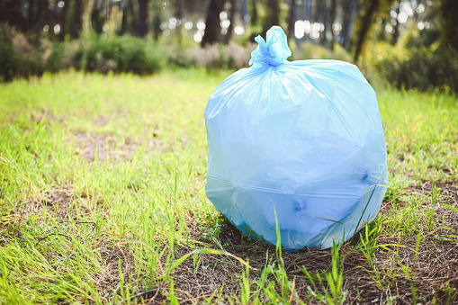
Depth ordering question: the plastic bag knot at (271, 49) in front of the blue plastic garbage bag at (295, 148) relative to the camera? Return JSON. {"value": false}
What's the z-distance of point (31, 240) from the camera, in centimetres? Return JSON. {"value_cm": 108.0}
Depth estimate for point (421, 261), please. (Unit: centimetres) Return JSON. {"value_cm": 97.0}
